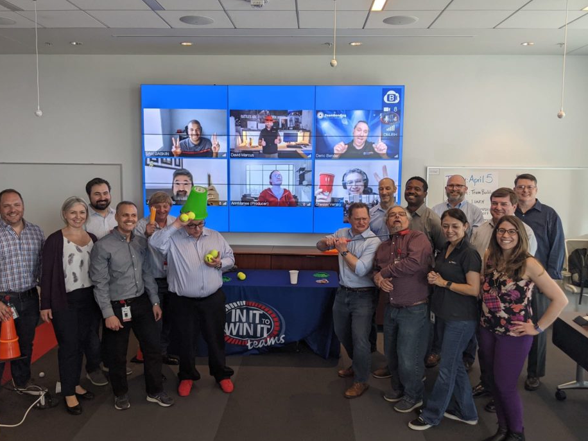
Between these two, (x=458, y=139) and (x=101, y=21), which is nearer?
(x=101, y=21)

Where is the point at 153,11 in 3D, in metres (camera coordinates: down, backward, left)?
(-1.78, -3.68, 1.19)

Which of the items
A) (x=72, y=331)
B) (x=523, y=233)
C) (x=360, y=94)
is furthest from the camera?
(x=360, y=94)

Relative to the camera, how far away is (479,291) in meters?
2.77

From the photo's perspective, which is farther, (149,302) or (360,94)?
(360,94)

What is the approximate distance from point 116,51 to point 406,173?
379 cm

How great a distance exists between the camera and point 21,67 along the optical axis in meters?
5.40

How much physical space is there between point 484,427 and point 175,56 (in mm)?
4989

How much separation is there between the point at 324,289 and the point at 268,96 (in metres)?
2.48

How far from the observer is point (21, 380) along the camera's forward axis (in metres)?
3.40

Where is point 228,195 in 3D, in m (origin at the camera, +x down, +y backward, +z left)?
(-0.31, -5.34, 0.80)

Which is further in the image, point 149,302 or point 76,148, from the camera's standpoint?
point 76,148

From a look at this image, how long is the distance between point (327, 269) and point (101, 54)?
12.5 feet

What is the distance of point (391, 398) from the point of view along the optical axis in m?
3.37

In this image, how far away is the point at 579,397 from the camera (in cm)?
349

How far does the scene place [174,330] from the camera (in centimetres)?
372

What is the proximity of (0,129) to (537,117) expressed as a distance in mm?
6627

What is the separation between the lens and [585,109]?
522cm

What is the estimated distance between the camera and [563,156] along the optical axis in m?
5.29

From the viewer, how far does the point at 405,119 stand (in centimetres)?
534

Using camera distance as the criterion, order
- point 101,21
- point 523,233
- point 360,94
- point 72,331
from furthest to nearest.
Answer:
point 360,94 → point 101,21 → point 72,331 → point 523,233

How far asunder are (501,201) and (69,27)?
4.18 meters

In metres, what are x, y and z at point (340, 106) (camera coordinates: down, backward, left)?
(-1.35, -5.16, -0.55)
